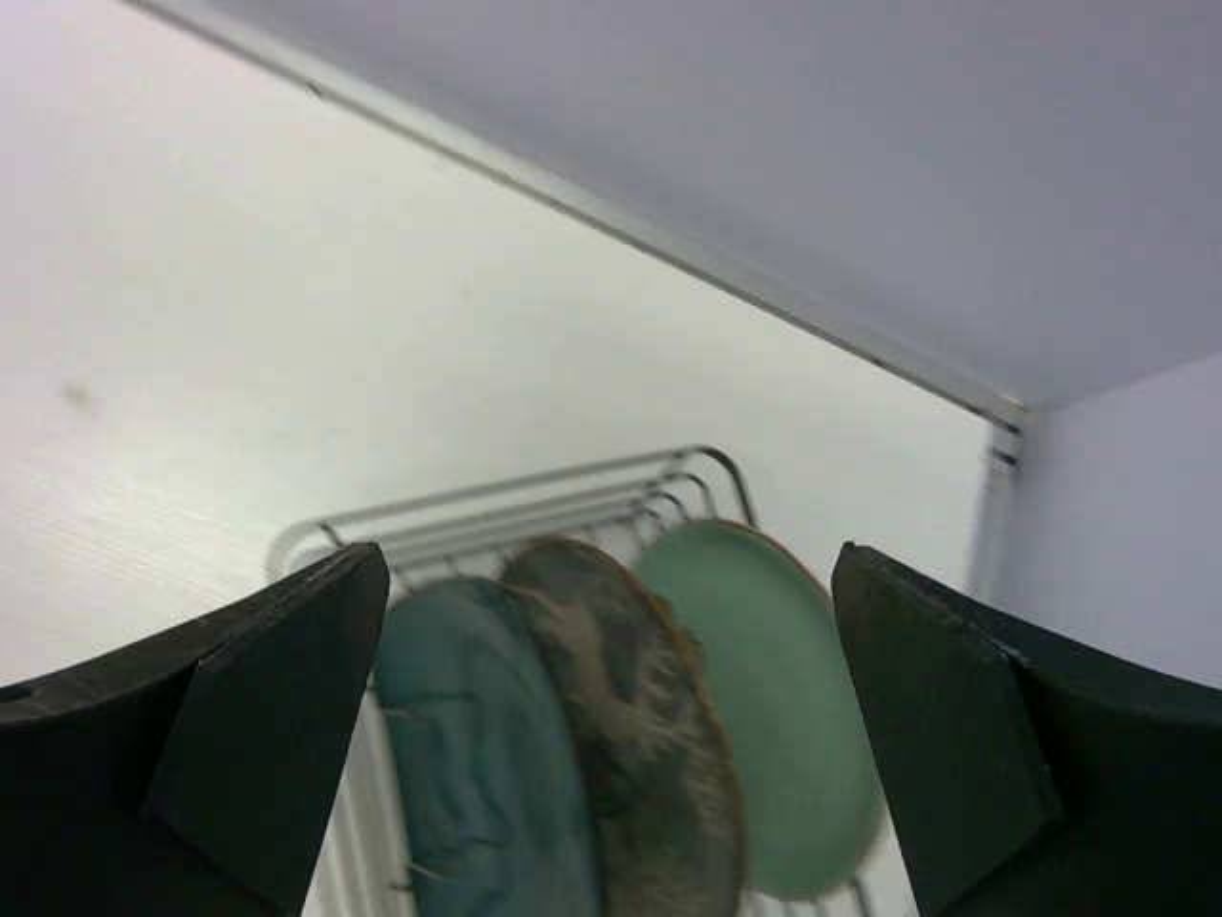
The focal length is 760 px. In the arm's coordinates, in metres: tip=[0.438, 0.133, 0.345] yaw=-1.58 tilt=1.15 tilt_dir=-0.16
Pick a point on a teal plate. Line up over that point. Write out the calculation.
Teal plate: pixel (470, 755)
Spot straight below the gripper: (455, 623)
Offset right in the image ~ 0.011 m
Offset up in the image ~ -0.065 m
Image right, in the arm's axes = (cos(yaw), sin(yaw)) = (cos(-1.58), sin(-1.58)) = (-0.009, -1.000)
Image up, in the arm's axes = (-sin(yaw), cos(yaw)) = (1.000, -0.009)
Move = offset right * image right + offset up * image up = 0.011 * (-0.009, -1.000) + (-0.065) * (1.000, -0.009) = (-0.065, -0.010) m
Target = tip + move = (0.438, 0.133) + (-0.065, -0.010) = (0.373, 0.123) m
Length of the move = sqrt((-0.065)**2 + (-0.010)**2) = 0.066 m
Lined up before the move (within 0.02 m)? 0.066 >= 0.02, so no
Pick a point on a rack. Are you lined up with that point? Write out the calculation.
Rack: pixel (514, 507)
Spot straight below the gripper: (455, 623)
Offset right in the image ~ 0.043 m
Offset up in the image ~ 0.079 m
Image right, in the arm's axes = (cos(yaw), sin(yaw)) = (cos(-1.58), sin(-1.58)) = (-0.009, -1.000)
Image up, in the arm's axes = (-sin(yaw), cos(yaw)) = (1.000, -0.009)
Move = offset right * image right + offset up * image up = 0.043 * (-0.009, -1.000) + 0.079 * (1.000, -0.009) = (0.079, -0.044) m
Target = tip + move = (0.438, 0.133) + (0.079, -0.044) = (0.517, 0.089) m
Length of the move = sqrt(0.079**2 + (-0.044)**2) = 0.090 m
Lined up (within 0.02 m)? 0.090 >= 0.02, so no
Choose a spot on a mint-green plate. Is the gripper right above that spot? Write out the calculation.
Mint-green plate: pixel (774, 698)
Spot straight below the gripper: (455, 623)
Offset right in the image ~ 0.153 m
Offset up in the image ~ -0.038 m
Image right, in the arm's axes = (cos(yaw), sin(yaw)) = (cos(-1.58), sin(-1.58)) = (-0.009, -1.000)
Image up, in the arm's axes = (-sin(yaw), cos(yaw)) = (1.000, -0.009)
Move = offset right * image right + offset up * image up = 0.153 * (-0.009, -1.000) + (-0.038) * (1.000, -0.009) = (-0.039, -0.153) m
Target = tip + move = (0.438, 0.133) + (-0.039, -0.153) = (0.399, -0.020) m
Length of the move = sqrt((-0.039)**2 + (-0.153)**2) = 0.158 m
Lined up (within 0.02 m)? 0.158 >= 0.02, so no
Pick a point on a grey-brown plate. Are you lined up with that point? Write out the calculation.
Grey-brown plate: pixel (631, 717)
Spot straight below the gripper: (455, 623)
Offset right in the image ~ 0.073 m
Offset up in the image ~ -0.044 m
Image right, in the arm's axes = (cos(yaw), sin(yaw)) = (cos(-1.58), sin(-1.58)) = (-0.009, -1.000)
Image up, in the arm's axes = (-sin(yaw), cos(yaw)) = (1.000, -0.009)
Move = offset right * image right + offset up * image up = 0.073 * (-0.009, -1.000) + (-0.044) * (1.000, -0.009) = (-0.045, -0.073) m
Target = tip + move = (0.438, 0.133) + (-0.045, -0.073) = (0.393, 0.060) m
Length of the move = sqrt((-0.045)**2 + (-0.073)**2) = 0.086 m
Lined up (within 0.02 m)? 0.086 >= 0.02, so no
